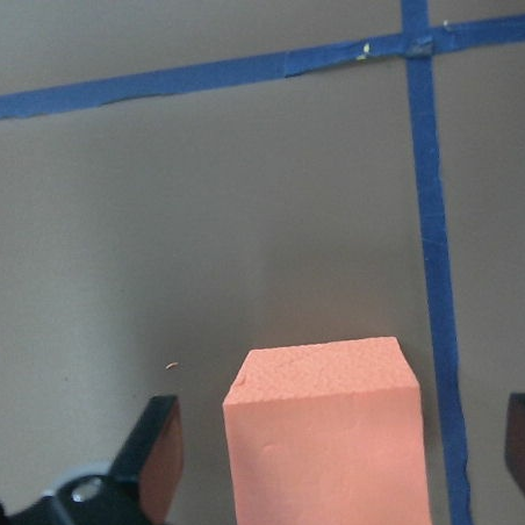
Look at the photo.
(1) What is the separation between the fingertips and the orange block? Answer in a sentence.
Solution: The distance separating the orange block from the fingertips is 0.7 cm.
